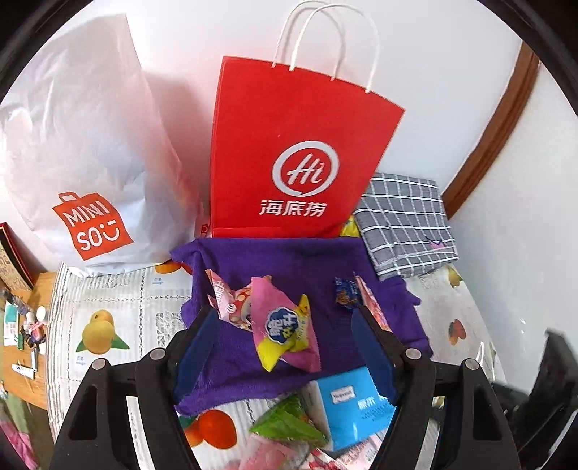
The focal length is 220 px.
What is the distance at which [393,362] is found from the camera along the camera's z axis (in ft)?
0.219

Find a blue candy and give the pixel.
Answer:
(346,292)

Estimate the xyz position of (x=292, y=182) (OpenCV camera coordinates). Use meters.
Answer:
(0.010, -0.086, 0.271)

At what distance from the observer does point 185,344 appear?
77mm

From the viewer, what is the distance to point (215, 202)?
0.877ft

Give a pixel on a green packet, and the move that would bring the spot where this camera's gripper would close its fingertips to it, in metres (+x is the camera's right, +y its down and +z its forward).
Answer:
[289, 427], offset (0.005, 0.140, 0.040)

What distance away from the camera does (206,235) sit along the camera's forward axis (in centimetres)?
34.9

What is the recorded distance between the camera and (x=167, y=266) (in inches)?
11.72

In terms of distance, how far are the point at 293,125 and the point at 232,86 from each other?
3.06 inches

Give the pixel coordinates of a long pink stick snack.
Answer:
[372, 307]

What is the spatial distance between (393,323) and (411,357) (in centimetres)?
29.8

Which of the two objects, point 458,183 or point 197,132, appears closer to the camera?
point 197,132

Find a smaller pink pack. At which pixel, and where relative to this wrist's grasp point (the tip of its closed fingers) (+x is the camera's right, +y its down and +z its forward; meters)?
(231, 304), offset (-0.058, 0.023, 0.103)

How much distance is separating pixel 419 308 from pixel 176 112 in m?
0.529

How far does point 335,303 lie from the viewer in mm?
325

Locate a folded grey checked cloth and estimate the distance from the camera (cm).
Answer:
(405, 221), 43.1 cm

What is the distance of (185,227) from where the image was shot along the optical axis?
28.5 cm

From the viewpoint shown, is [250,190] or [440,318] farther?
[440,318]

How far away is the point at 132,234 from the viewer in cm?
21.2

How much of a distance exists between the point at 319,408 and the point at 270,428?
5.6 centimetres

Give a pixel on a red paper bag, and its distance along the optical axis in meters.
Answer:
(296,156), 0.238 meters

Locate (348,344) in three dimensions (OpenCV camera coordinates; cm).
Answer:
(9.0, 13.3, 28.7)
